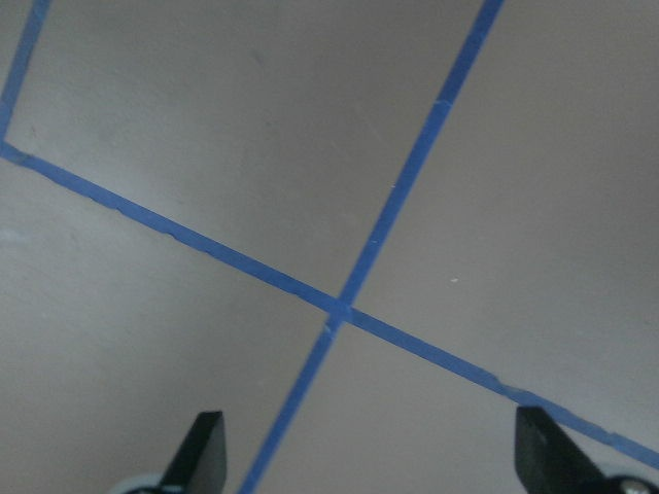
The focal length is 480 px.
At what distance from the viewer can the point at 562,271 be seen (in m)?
0.286

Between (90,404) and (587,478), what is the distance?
308 mm

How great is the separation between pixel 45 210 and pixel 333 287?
0.187 metres

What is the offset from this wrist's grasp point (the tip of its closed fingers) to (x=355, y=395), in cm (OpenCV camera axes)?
(0.4, 3.7, 14.6)

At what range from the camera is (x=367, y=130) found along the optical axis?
0.922ft

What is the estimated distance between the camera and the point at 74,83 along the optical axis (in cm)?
28.8

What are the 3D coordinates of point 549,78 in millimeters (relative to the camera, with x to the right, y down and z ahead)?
(123, -95, 271)

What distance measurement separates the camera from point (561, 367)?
295 mm

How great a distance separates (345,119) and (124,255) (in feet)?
0.530

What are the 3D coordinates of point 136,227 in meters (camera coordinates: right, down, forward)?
(-0.122, -0.012, 0.298)

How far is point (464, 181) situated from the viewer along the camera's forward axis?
282 mm

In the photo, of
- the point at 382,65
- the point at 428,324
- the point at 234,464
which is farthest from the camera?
the point at 234,464

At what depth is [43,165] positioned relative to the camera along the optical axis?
296mm

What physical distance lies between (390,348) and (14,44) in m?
0.294

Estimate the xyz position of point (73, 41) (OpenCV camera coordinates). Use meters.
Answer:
(-0.154, -0.122, 0.284)

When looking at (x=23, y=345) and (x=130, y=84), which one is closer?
(x=130, y=84)

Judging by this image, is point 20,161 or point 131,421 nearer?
point 20,161

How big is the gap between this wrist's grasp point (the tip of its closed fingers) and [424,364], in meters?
0.148

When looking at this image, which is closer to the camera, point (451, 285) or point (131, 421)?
point (451, 285)

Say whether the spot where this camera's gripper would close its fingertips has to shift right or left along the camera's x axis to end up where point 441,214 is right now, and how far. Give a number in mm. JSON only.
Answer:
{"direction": "right", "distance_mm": 54}

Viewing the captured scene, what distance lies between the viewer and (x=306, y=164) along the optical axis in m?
0.286

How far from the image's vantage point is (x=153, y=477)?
32.4 centimetres

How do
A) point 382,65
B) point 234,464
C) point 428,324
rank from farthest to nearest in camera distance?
point 234,464 → point 428,324 → point 382,65

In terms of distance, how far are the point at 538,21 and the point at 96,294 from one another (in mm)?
311

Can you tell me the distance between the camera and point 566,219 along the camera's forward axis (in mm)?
282

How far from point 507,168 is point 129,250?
235mm

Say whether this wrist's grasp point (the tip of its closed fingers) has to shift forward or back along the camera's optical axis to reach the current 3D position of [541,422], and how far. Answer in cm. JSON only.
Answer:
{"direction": "back", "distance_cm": 2.9}
